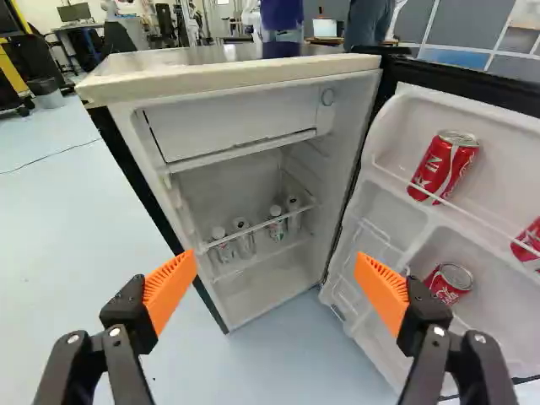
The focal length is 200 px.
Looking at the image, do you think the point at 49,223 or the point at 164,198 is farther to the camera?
the point at 49,223

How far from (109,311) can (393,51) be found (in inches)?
19.38

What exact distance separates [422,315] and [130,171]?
34.7cm

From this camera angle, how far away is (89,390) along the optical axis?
0.306 feet

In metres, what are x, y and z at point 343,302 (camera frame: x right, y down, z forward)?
(0.228, 0.318, 0.696)

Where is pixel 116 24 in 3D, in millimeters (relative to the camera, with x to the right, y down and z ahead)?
(-3185, -3666, 3840)

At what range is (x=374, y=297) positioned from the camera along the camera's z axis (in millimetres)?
150

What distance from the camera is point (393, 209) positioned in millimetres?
404

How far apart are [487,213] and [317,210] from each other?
17.29 inches

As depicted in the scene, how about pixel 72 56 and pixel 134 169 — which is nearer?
pixel 134 169

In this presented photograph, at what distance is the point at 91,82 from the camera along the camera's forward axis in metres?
0.208

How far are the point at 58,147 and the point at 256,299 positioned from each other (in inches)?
97.83

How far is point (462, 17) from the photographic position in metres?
2.285

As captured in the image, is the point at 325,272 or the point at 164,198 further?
the point at 325,272

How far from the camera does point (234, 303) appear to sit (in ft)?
2.568

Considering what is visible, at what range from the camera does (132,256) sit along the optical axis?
0.965m

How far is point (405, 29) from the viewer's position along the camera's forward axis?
2526 mm

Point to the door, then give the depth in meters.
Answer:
(502, 169), 0.270 meters
